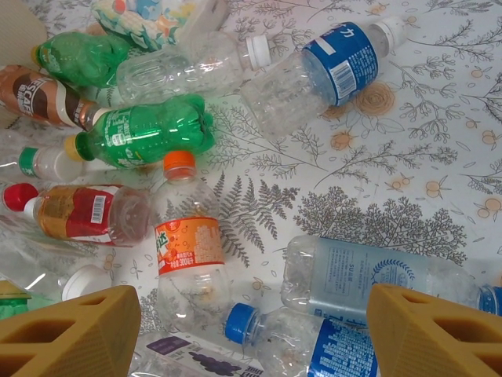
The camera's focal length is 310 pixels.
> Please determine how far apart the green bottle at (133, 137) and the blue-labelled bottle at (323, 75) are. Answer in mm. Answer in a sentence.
The 3D distance between the green bottle at (133, 137) and the blue-labelled bottle at (323, 75) comes to 186 mm.
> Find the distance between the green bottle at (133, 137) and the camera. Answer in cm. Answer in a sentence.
The z-distance from the camera to the green bottle at (133, 137) is 29.7 cm.
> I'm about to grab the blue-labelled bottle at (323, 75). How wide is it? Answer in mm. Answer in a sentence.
The blue-labelled bottle at (323, 75) is roughly 62 mm across.
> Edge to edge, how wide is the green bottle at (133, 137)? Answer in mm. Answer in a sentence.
The width across the green bottle at (133, 137) works out to 57 mm.
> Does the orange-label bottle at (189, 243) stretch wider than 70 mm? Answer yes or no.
no
